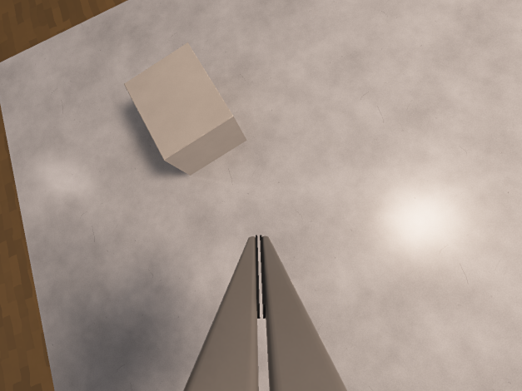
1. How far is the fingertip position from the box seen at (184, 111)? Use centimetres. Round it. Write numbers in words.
Nineteen centimetres
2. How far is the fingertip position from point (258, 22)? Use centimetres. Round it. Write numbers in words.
Thirty-two centimetres
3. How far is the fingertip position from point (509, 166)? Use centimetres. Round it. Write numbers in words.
Twenty-nine centimetres
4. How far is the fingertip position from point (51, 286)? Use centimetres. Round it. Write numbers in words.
Thirty-three centimetres
